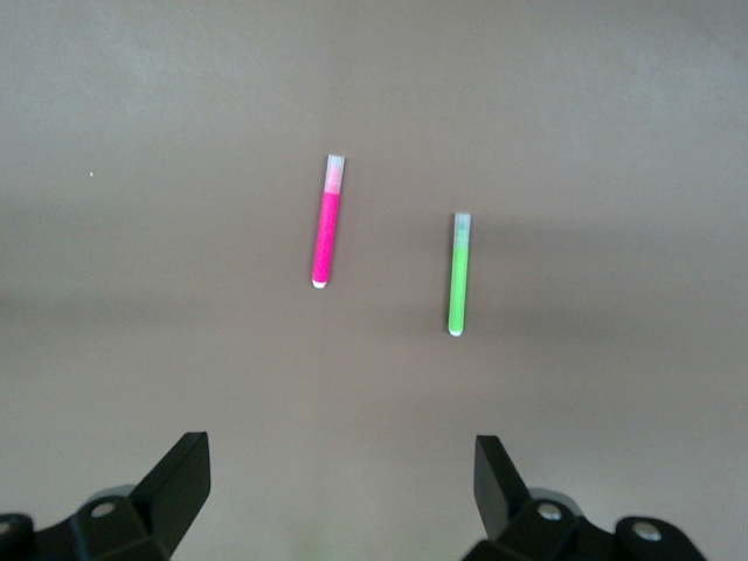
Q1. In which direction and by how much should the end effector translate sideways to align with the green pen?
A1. 0.100 m right.

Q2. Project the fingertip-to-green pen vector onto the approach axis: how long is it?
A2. Roughly 0.309 m.

